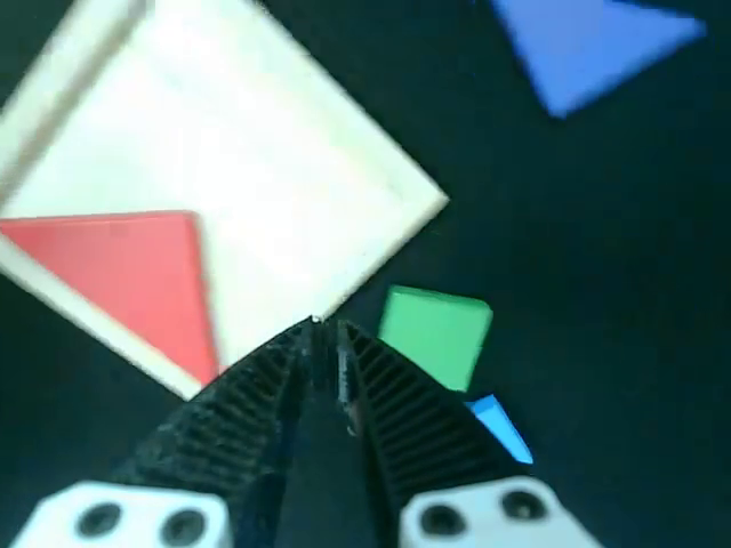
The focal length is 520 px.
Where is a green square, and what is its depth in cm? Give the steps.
Pixel: (434, 331)
Endpoints: (382, 317), (481, 350)
Size in the image = sqrt((481 - 382)**2 + (350 - 317)**2) = 104 px
Actual size ~ 3.9 cm
Depth = focal length * actual size / size in the image = 520 * 3.9 / 104 = 19.5 cm
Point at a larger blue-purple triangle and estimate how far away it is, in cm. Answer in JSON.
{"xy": [588, 47], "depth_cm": 15.7}
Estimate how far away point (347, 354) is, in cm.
11.7
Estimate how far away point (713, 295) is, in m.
0.194
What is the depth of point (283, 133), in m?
0.170
